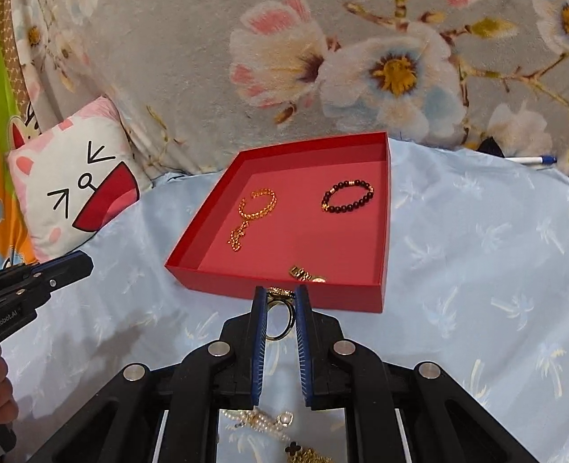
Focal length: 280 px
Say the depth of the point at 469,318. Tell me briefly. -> The z-distance from the camera to the point at 469,318 is 20.2 centimetres.
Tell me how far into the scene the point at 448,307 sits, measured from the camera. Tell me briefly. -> The point at 448,307 sits 21.8 centimetres from the camera.
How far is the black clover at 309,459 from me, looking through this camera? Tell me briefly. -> The black clover at 309,459 has a depth from the camera of 15.1 centimetres.
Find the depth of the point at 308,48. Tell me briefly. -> The estimated depth of the point at 308,48 from the camera is 33.5 centimetres.
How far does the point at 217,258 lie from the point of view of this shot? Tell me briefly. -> The point at 217,258 is at a depth of 35.9 centimetres.
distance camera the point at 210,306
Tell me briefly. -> The depth of the point at 210,306 is 30.1 centimetres.
